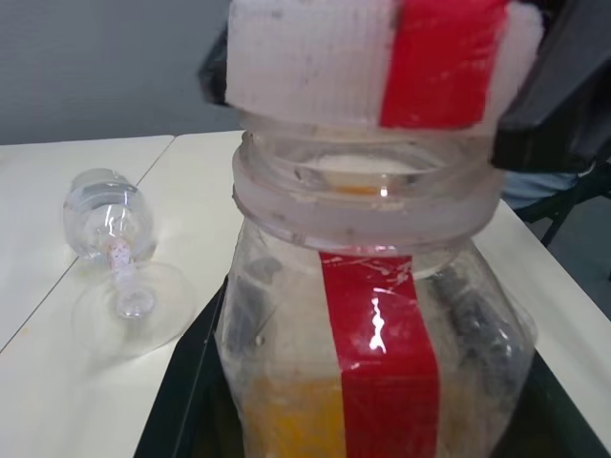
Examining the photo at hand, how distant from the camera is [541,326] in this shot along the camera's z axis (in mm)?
248

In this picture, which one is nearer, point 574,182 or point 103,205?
point 103,205

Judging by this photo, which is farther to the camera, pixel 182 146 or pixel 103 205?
pixel 182 146

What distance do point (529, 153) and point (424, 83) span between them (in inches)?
1.01

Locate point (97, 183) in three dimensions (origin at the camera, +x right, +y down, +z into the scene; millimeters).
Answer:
(-173, -39, 310)

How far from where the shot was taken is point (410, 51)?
0.182ft

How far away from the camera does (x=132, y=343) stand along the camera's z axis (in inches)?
9.98

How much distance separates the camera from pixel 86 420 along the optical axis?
0.692ft

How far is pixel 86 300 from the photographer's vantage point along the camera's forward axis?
0.290m

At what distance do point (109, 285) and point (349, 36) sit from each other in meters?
0.285

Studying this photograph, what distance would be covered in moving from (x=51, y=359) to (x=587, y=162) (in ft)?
0.992

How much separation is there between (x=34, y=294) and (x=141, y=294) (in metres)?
0.094

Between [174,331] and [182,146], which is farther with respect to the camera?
[182,146]

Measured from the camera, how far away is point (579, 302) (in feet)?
0.853

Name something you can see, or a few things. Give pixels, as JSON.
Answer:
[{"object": "wine glass", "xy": [113, 243]}]

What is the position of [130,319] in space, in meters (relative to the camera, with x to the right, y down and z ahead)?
(-0.127, 0.064, 0.270)

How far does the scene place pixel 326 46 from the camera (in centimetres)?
8.9

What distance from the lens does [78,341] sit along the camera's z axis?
258 millimetres
